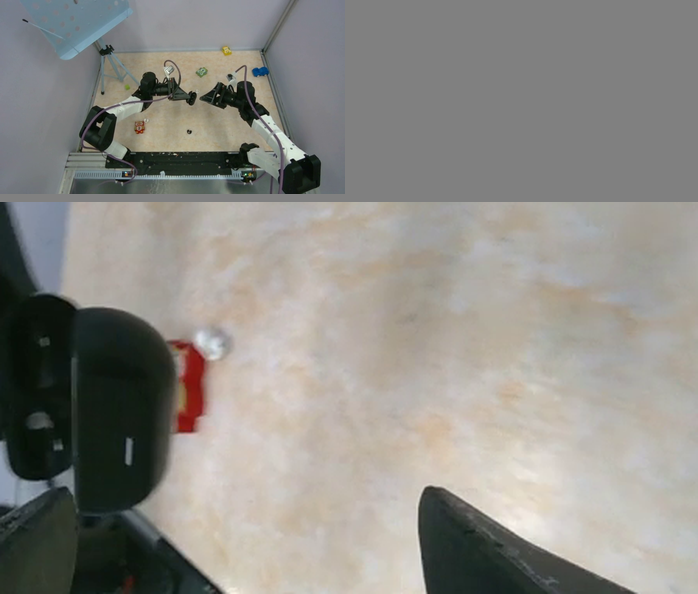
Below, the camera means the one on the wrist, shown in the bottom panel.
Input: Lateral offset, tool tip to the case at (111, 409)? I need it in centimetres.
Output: For the case at (111, 409): 3.5 cm left.
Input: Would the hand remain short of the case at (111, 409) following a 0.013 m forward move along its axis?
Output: yes
